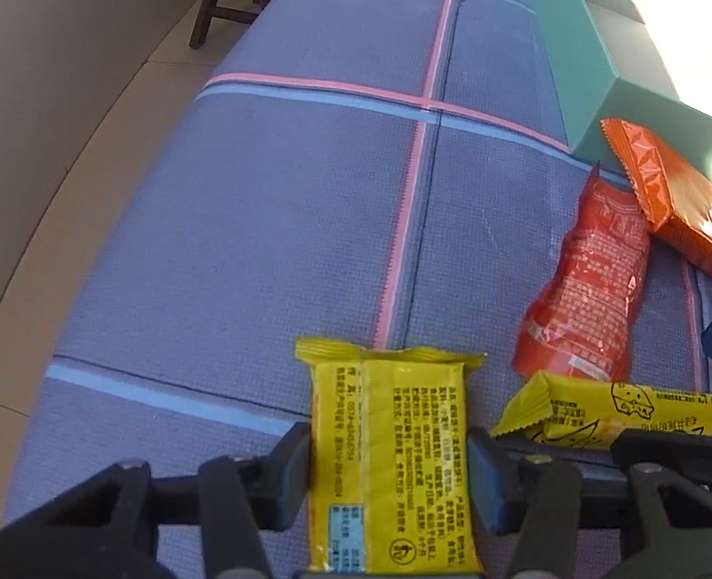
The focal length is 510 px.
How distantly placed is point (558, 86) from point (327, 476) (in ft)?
0.857

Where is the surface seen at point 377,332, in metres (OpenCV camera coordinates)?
(0.008, 0.016, 0.188)

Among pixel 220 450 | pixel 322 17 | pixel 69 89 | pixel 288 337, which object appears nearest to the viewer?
pixel 220 450

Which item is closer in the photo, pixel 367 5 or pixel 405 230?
pixel 405 230

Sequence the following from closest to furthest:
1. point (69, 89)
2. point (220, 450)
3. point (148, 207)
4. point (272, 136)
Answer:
point (220, 450) → point (148, 207) → point (272, 136) → point (69, 89)

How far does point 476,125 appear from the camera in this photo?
248 mm

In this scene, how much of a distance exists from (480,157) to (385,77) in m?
0.074

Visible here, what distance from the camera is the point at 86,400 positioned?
16.7 cm

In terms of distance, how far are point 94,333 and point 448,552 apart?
0.152 metres

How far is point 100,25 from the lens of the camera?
2.595ft

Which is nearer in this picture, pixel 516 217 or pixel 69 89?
pixel 516 217

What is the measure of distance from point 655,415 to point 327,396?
0.118 meters

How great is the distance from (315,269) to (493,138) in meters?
0.120

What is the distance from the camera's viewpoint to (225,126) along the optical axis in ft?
0.775

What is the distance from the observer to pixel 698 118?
204 mm

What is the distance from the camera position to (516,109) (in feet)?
0.851

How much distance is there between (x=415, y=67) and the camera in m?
0.270

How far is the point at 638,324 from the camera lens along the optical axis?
0.663 feet

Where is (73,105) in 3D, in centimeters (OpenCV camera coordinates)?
(-53.7, -35.2, 80.0)

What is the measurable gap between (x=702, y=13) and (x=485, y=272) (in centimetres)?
39.3

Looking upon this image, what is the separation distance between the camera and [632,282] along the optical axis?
19.6 centimetres

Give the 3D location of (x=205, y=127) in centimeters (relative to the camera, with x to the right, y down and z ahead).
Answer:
(-7.6, -8.2, 23.6)

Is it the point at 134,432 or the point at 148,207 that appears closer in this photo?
the point at 134,432
